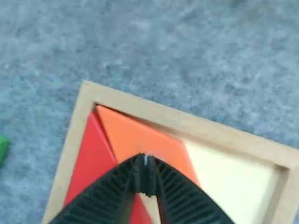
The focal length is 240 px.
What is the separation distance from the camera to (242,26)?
0.390 ft

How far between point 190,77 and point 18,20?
101mm

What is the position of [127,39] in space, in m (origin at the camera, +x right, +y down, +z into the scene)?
(-0.012, -0.039, 0.130)

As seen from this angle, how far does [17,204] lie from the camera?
0.484ft

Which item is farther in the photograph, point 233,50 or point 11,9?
point 11,9

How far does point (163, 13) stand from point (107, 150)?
0.249 ft

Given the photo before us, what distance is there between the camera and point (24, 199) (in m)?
0.146

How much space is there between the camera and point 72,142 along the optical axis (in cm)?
12.9

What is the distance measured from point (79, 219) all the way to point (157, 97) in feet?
0.227

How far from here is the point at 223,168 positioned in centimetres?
12.2

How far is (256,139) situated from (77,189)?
0.095 m

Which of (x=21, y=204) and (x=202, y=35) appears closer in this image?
(x=202, y=35)

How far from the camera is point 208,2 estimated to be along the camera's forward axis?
12.1 cm

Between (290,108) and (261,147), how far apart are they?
0.97 inches

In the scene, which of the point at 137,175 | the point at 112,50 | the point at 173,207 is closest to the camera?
the point at 173,207

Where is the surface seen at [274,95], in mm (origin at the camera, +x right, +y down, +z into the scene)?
(62, -8, 118)

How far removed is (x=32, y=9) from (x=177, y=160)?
4.51 inches

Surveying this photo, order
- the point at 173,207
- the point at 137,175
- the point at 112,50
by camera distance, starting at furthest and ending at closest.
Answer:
the point at 112,50, the point at 137,175, the point at 173,207

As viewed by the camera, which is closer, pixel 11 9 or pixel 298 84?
pixel 298 84

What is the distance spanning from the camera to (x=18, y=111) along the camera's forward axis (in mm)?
144

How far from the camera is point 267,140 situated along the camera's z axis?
0.113m

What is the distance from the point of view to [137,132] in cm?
12.2

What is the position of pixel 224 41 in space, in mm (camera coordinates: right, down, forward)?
(38, -36, 121)
